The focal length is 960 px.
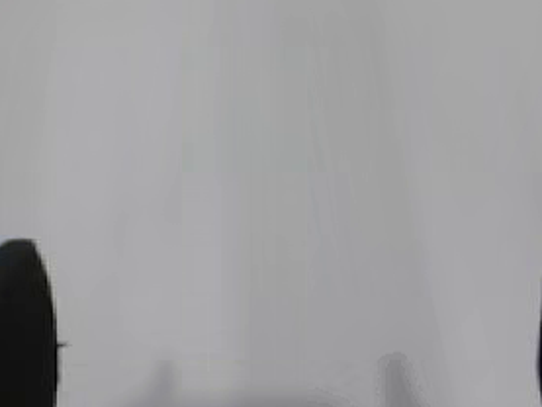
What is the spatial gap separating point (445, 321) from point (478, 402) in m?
0.03

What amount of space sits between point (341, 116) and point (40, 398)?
22.7 cm

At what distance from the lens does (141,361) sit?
292 millimetres

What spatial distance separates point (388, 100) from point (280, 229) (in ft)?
0.21

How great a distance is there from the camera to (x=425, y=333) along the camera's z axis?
0.955 ft

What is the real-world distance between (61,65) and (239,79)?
0.07 metres

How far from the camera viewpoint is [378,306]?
0.972 ft

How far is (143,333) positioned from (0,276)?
190 mm

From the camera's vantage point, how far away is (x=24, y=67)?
0.35m

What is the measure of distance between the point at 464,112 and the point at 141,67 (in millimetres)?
117

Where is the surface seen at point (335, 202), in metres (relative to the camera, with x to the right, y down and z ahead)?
(0.021, 0.000, 0.315)

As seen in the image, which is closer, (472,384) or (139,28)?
(472,384)

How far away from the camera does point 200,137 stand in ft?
1.09

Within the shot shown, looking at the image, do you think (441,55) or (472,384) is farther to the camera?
(441,55)

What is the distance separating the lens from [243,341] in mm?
293

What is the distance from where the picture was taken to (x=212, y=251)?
1.013 feet

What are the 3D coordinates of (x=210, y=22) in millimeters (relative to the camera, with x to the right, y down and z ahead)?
(-23, -68, 357)

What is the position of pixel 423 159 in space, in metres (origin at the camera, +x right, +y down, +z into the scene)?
(0.051, -0.015, 0.321)

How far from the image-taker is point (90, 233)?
0.32 m

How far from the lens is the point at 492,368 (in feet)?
0.94
